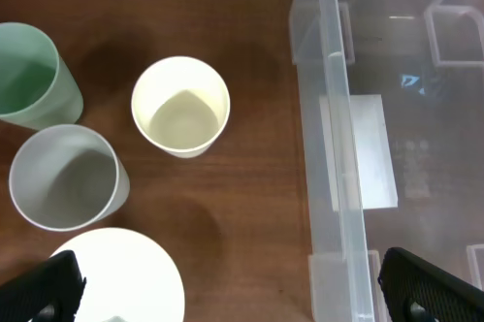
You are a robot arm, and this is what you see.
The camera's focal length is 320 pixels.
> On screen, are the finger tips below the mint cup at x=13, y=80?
Yes
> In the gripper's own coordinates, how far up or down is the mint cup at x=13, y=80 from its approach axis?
Up by 0.7 centimeters
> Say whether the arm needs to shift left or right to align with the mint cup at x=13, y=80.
Left
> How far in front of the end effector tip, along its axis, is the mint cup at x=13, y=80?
Approx. 21.7 centimeters
